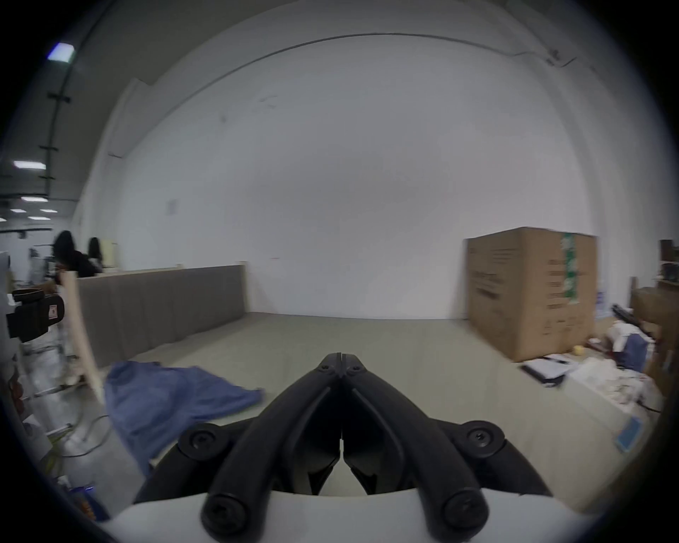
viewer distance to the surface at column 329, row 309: 131 cm
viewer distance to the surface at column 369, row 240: 122 cm
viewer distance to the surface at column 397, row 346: 80 cm
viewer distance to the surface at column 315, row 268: 131 cm
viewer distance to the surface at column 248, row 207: 138 cm
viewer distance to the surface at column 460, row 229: 109 cm
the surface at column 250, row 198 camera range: 137 cm
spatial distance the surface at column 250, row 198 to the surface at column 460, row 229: 148 cm
